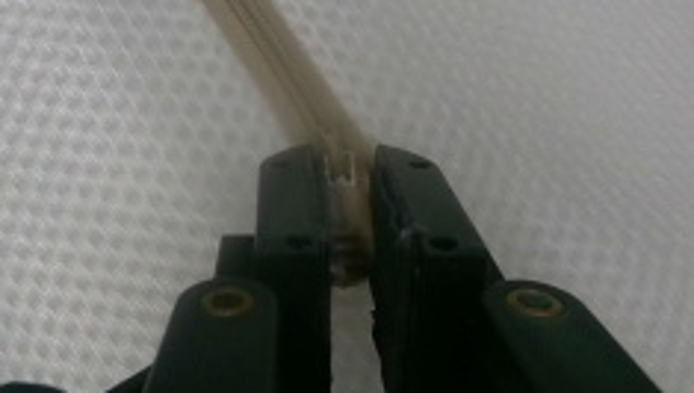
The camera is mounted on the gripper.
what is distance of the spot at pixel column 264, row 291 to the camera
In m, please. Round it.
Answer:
0.07m
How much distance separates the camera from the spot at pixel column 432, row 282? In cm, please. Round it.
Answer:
8cm
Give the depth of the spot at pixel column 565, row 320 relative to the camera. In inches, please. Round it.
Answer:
3in
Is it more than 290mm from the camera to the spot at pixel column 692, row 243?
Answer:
no
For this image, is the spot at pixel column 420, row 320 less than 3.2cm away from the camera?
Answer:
no
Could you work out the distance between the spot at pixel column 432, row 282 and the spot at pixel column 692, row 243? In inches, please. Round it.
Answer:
4in
